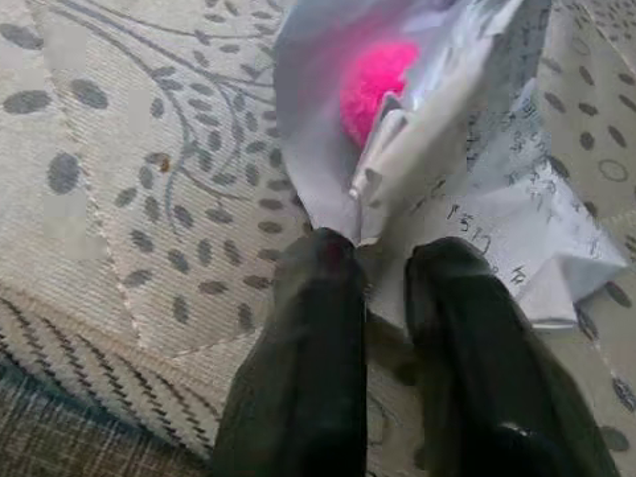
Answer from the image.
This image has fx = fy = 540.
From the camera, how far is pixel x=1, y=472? About 8 centimetres.
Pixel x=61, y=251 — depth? Close to 9 centimetres.
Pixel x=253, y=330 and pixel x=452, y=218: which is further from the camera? Pixel x=452, y=218.
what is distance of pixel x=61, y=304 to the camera That's 9 centimetres.
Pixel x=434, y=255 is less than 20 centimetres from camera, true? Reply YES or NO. YES
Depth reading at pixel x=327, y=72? It's roughly 12 centimetres from the lens.
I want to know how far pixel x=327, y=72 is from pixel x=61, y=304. I get 7 centimetres.
